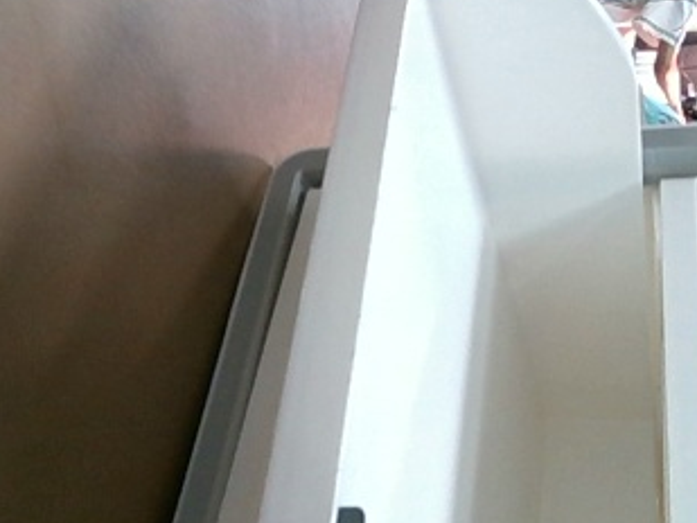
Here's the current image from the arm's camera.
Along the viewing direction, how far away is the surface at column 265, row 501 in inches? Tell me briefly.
Maybe 5.6 inches.
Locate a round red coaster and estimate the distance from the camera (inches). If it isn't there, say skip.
skip
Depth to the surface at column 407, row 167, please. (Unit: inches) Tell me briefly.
Somewhere near 9.9 inches.
